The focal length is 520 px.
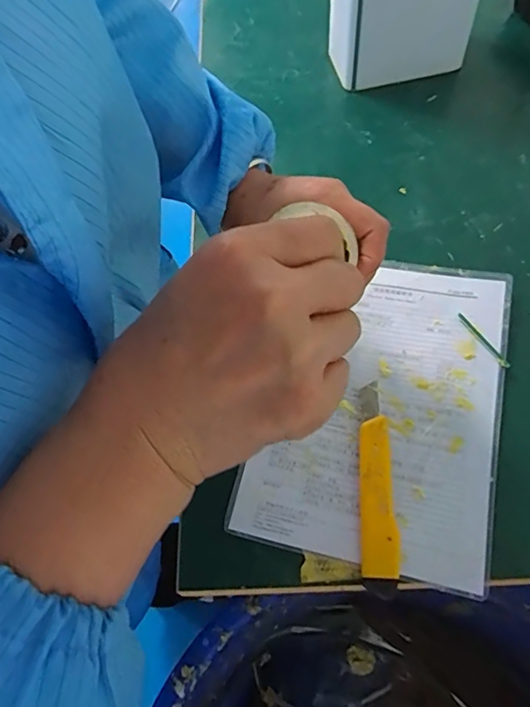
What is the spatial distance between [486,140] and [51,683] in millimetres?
697

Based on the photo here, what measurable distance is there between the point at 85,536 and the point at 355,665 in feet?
2.447

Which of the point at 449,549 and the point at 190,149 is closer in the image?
the point at 190,149

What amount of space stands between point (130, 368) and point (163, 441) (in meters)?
0.029

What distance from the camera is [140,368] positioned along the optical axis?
18.6 cm

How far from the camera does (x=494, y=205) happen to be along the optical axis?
1.954 ft

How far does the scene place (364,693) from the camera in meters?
0.748

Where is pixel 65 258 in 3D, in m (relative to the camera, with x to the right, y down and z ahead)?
(-0.066, -0.032, 0.172)

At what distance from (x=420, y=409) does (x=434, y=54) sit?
500 millimetres

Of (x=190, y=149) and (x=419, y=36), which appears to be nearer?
(x=190, y=149)

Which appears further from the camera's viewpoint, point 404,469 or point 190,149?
point 404,469

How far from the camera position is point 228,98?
1.136 feet

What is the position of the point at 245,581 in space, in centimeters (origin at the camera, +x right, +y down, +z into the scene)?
(-1.7, 19.1, 43.2)

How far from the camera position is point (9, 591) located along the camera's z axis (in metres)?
0.161

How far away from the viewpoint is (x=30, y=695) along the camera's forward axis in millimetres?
149

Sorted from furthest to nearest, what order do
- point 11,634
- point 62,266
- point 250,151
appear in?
point 250,151
point 62,266
point 11,634

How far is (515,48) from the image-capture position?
73.2 cm

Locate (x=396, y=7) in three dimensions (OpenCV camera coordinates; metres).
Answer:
(0.157, -0.414, 0.619)

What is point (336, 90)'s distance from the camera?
71.3 centimetres

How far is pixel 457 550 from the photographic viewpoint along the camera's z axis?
0.427 meters

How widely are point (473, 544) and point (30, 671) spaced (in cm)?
37.5

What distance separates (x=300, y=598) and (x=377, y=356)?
33.8cm

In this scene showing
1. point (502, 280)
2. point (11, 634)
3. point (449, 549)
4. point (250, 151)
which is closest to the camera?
point (11, 634)
